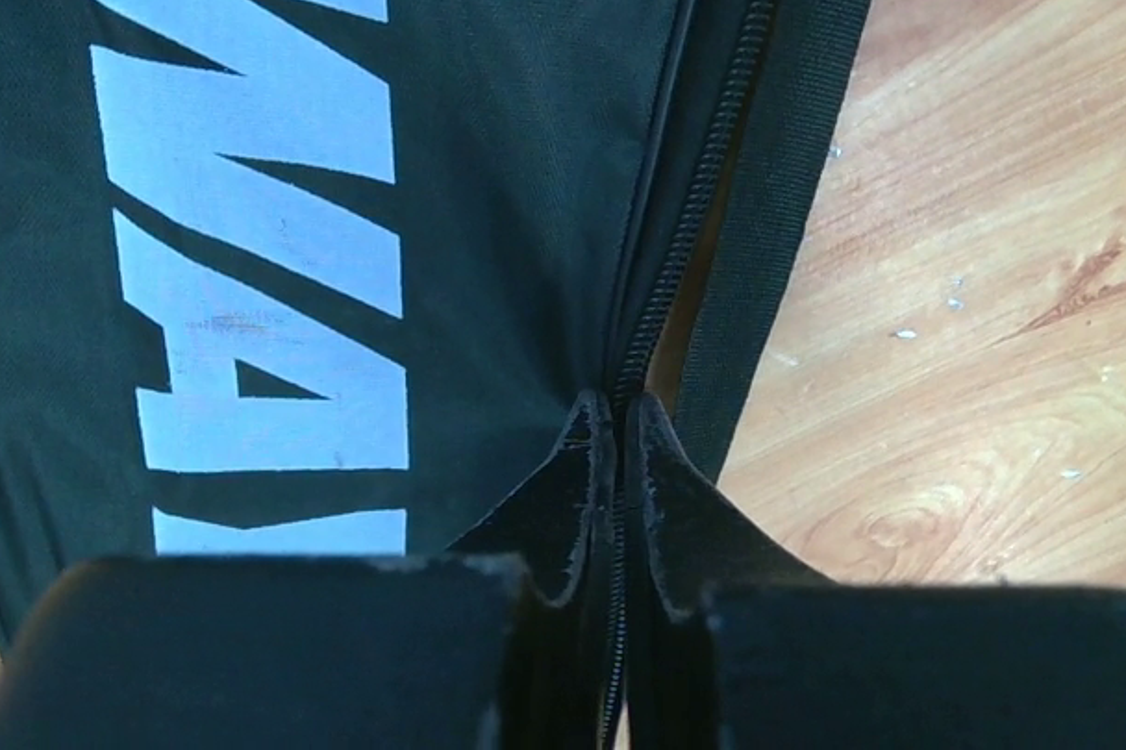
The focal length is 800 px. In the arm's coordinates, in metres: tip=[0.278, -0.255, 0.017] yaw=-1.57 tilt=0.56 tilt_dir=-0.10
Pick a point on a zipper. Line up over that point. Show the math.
Zipper: pixel (712, 176)
Where the gripper would land: (617, 385)
Offset right in the image ≈ 0.016 m
Offset up in the image ≈ 0.042 m
Image right, in the arm's axes = (cos(yaw), sin(yaw)) = (cos(-1.57), sin(-1.57)) = (0.001, -1.000)
Image up, in the arm's axes = (-sin(yaw), cos(yaw)) = (1.000, 0.001)
Move = offset right × image right + offset up × image up = 0.016 × (0.001, -1.000) + 0.042 × (1.000, 0.001) = (0.042, -0.016) m
New position = tip + move = (0.278, -0.255) + (0.042, -0.016) = (0.320, -0.271) m
Distance to move = √(0.042² + (-0.016)²) = 0.045 m
Lined up before moving (within 0.02 m)? 0.045 ≥ 0.02, so no
